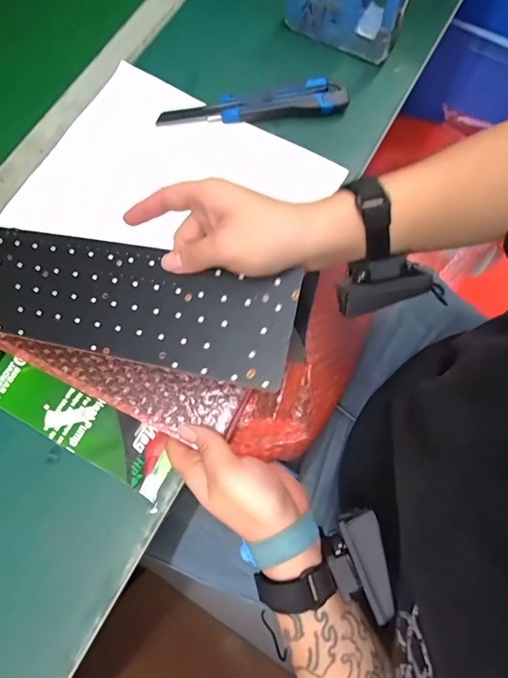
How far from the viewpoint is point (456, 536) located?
243mm

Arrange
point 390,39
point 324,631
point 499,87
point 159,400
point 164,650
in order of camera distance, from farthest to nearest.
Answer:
point 499,87, point 164,650, point 390,39, point 159,400, point 324,631

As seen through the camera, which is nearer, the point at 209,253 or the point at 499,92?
the point at 209,253

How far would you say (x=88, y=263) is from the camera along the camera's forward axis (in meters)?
0.352

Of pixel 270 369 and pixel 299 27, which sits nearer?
pixel 270 369

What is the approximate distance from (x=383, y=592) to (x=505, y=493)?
123 mm

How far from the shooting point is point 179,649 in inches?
27.03

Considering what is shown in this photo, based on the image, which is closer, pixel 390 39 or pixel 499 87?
pixel 390 39

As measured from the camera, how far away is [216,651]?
72.6cm

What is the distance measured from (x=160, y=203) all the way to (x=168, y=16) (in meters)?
0.345

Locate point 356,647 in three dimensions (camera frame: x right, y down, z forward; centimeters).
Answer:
(7.4, 22.2, 30.2)

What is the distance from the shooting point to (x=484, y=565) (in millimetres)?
219

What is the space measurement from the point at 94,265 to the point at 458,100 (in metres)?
1.240

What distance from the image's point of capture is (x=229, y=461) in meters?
0.305

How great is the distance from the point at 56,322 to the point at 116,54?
0.351m

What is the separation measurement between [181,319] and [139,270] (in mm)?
57

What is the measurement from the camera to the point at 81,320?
13.53 inches

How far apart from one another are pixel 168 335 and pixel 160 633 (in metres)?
0.624

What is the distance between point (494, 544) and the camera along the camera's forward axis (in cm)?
21.9

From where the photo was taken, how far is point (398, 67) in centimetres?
49.6

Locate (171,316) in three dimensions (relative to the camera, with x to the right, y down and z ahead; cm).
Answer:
(-6.4, -1.7, 32.8)

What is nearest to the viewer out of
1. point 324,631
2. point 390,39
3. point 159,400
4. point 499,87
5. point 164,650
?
point 324,631

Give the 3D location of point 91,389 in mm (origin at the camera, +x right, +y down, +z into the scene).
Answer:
(-140, 43, 361)
